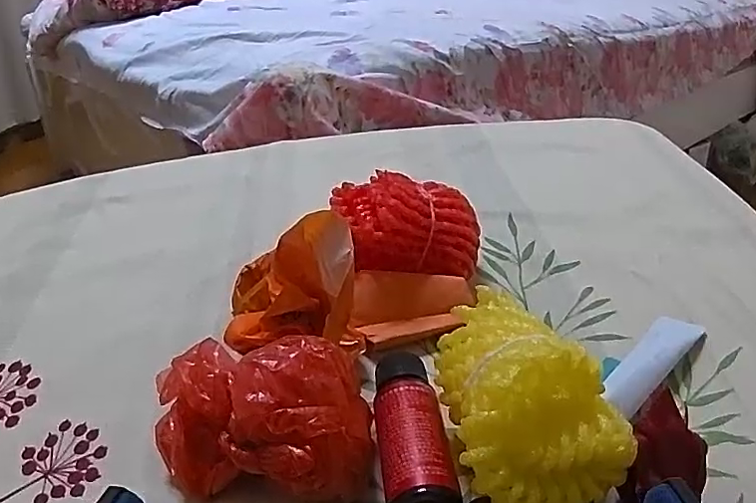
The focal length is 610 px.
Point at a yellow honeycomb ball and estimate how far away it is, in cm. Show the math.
Pixel: (547, 447)
Opposite edges: (458, 436), (598, 364)
Span in pixels = sqrt((598 - 458)**2 + (436 - 364)**2) = 157 px
Physical span ~ 4.5 cm
Depth = focal length * physical span / span in pixels = 610 * 4.5 / 157 = 17.5 cm
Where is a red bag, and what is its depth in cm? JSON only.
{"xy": [281, 411], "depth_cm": 18.3}
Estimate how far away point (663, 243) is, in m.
0.32
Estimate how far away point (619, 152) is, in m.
0.41
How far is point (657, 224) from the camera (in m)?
0.33
